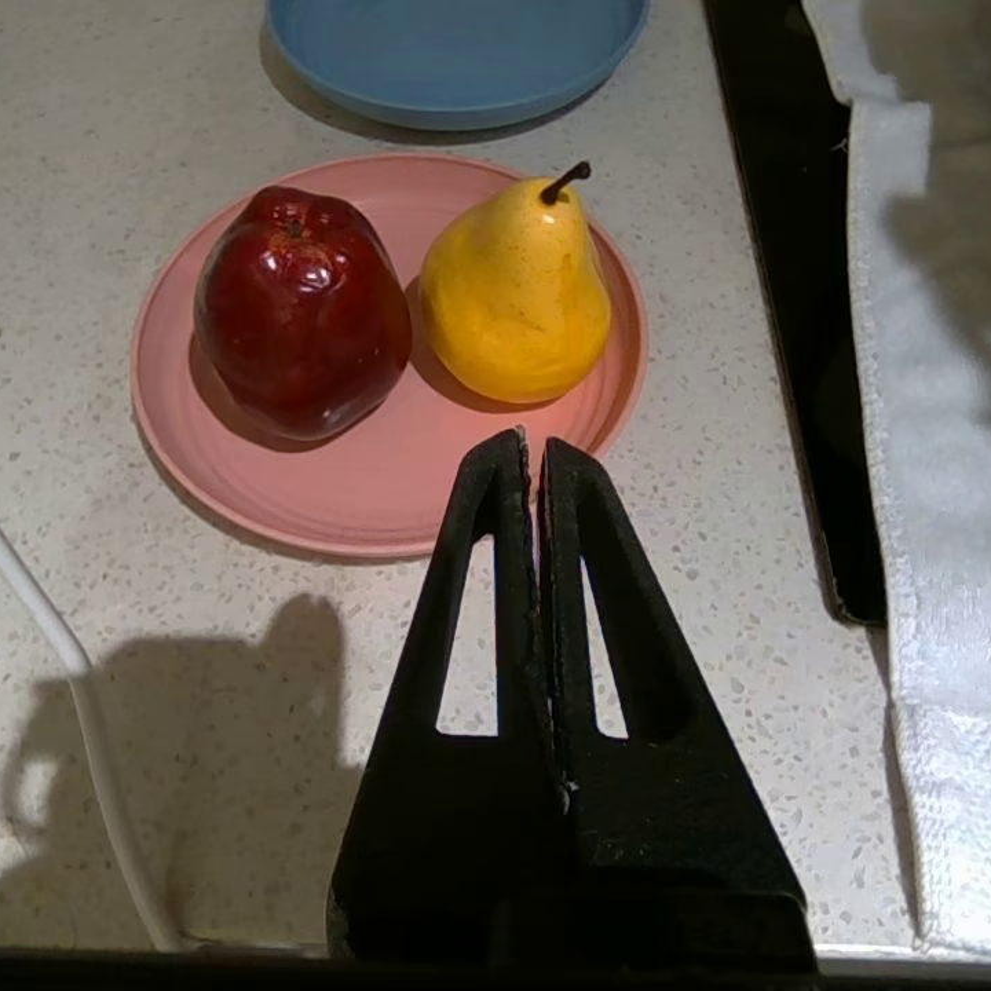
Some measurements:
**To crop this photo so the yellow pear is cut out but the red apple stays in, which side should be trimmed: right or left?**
Right

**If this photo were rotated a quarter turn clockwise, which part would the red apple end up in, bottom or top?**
Top

